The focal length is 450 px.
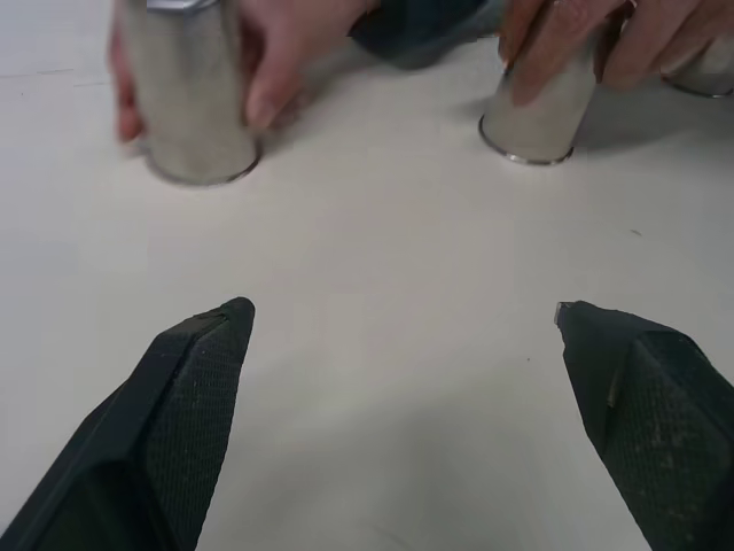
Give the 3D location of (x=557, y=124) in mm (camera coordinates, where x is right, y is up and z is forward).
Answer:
(102, 81, 240)

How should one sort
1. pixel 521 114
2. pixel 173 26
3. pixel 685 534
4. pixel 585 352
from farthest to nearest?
pixel 521 114 > pixel 173 26 > pixel 585 352 > pixel 685 534

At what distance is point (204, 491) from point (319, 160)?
0.187m

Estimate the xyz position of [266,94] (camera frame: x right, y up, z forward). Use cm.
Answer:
(-4.8, 8.8, 21.7)

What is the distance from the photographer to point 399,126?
0.845 ft

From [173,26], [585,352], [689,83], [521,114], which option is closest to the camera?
[585,352]

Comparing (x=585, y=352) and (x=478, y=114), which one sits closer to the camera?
(x=585, y=352)

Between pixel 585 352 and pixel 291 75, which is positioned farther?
pixel 291 75

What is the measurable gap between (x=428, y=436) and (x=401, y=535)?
2.9 cm

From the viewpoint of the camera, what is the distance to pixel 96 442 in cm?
5.7

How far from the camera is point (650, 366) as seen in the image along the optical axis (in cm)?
6.8

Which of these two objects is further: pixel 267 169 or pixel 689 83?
pixel 689 83

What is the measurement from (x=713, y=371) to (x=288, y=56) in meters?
0.216

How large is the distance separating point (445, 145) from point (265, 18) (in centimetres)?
11.2

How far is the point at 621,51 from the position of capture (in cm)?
21.1

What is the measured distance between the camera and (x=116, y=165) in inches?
8.42

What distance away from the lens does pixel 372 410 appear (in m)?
0.145

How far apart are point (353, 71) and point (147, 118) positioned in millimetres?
138

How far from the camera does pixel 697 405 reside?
0.198 ft

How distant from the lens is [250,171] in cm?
22.6

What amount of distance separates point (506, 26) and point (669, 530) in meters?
0.223

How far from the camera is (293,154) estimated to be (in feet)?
0.768

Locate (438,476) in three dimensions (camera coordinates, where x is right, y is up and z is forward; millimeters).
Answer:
(22, -60, 135)
